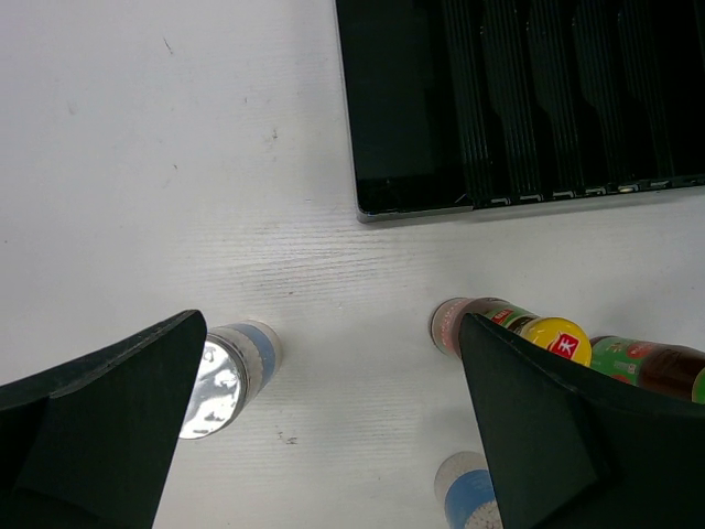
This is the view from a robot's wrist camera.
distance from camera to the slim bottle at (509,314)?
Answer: About 0.242 m.
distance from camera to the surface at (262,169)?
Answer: About 0.395 m.
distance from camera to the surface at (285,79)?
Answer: About 0.400 m.
